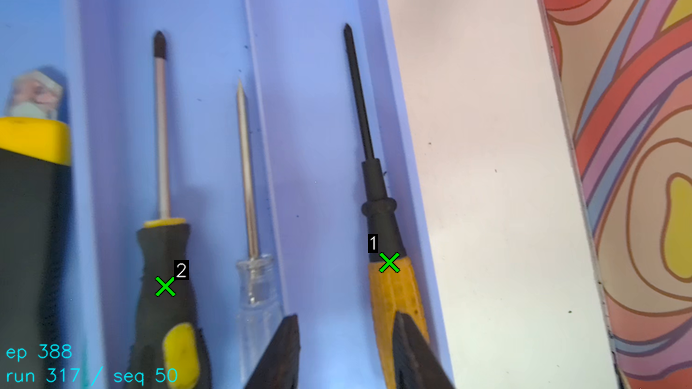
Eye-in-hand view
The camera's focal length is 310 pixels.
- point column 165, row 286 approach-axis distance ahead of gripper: 0.017 metres
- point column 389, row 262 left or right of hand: right
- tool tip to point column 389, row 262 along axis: 0.037 metres
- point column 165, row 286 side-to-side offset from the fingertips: left: 0.060 metres
